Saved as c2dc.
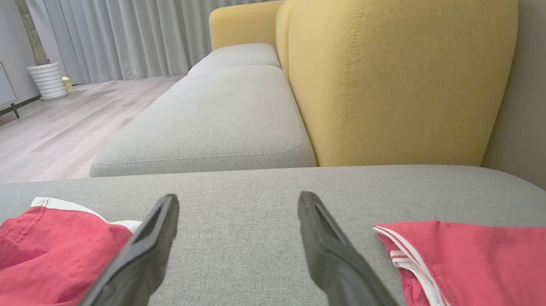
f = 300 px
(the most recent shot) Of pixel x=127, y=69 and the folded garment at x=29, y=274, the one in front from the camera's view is the folded garment at x=29, y=274.
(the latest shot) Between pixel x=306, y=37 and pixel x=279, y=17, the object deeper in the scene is pixel x=279, y=17.
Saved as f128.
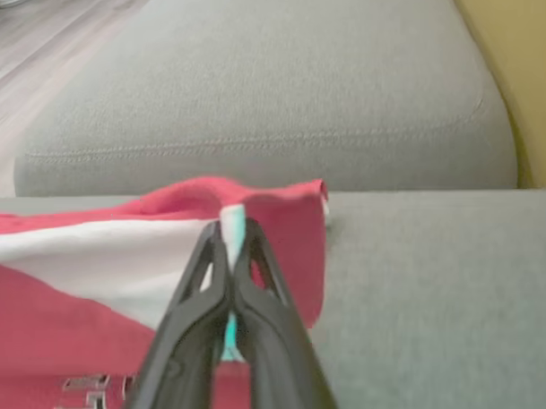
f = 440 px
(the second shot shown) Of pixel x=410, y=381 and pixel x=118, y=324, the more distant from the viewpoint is pixel x=410, y=381.
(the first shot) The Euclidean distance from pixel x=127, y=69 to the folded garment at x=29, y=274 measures 408.1 cm.
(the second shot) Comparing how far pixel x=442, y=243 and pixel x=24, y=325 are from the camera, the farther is pixel x=442, y=243.
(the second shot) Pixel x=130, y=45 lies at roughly 61.0 cm from the camera.
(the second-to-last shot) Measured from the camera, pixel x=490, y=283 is 25.5 cm away.
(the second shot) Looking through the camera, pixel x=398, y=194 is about 31.4 cm away.
